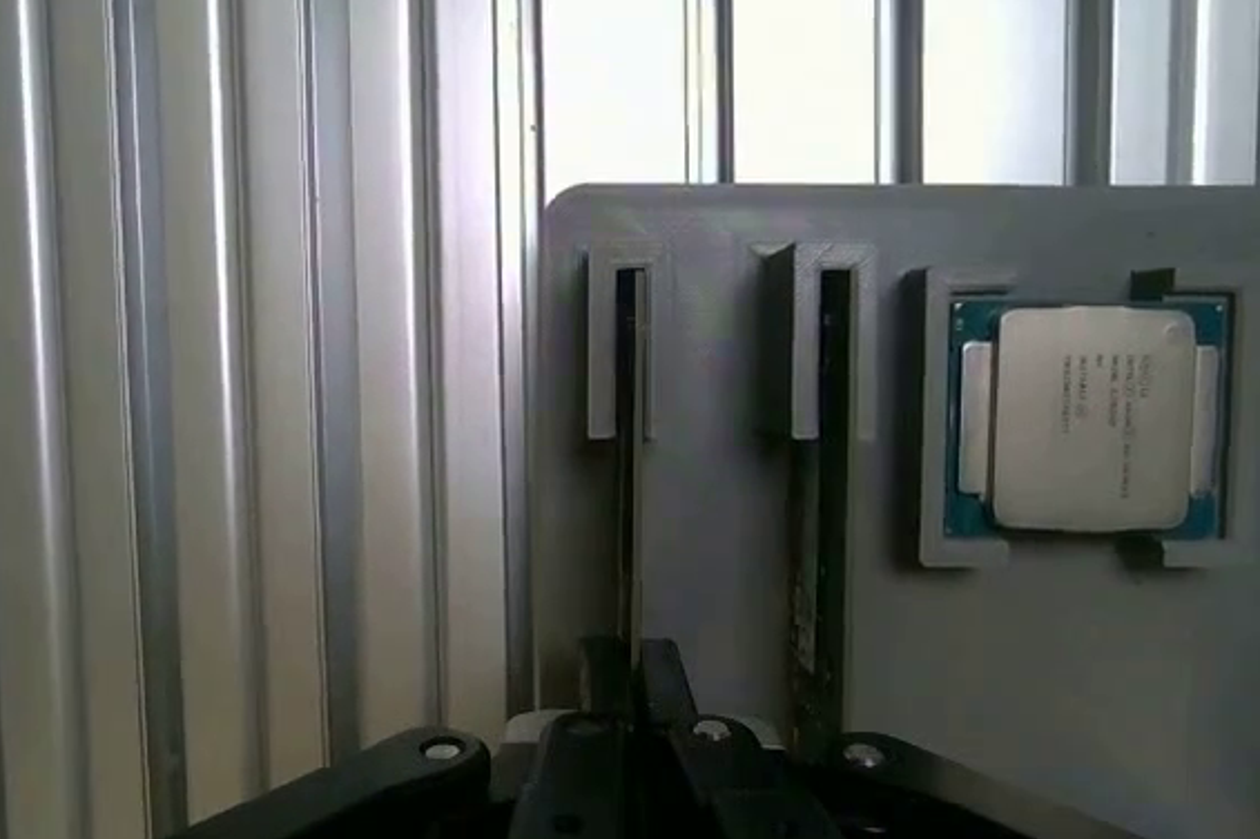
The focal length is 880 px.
The estimated width of the square silver processor chip is 3.7 centimetres.
The distance between the lens and the square silver processor chip is 16.2 centimetres.
